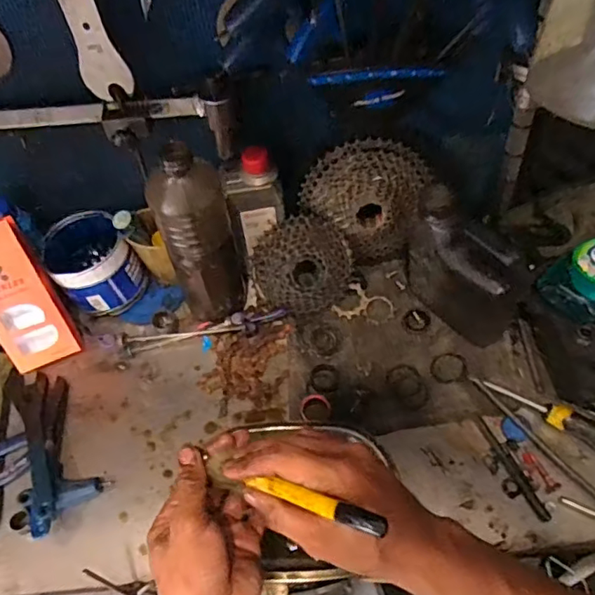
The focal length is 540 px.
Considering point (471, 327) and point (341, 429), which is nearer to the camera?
point (341, 429)

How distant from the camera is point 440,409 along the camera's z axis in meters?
0.617

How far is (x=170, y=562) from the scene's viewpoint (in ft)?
1.229

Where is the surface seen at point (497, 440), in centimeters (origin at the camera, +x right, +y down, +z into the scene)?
(22.1, 15.9, 60.0)

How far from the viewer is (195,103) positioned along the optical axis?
0.537 m

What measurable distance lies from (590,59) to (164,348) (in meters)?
0.549

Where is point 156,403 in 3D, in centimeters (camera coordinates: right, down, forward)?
(-16.8, 12.7, 64.4)

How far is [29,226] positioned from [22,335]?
0.129 m

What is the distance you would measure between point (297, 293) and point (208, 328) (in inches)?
4.73

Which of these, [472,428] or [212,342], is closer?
[472,428]

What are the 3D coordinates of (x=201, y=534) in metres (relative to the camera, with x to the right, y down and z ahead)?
(-0.069, 0.170, 0.389)

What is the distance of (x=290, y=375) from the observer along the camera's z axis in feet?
2.151

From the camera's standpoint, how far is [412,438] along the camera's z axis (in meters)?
0.604

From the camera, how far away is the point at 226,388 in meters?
0.643

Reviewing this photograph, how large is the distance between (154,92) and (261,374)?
1.094ft

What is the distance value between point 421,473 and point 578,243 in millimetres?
322

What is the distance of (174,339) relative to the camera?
679mm

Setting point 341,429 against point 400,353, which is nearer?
point 341,429

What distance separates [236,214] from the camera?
0.637m

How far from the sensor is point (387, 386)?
2.064 ft

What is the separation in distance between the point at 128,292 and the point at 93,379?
0.377 feet
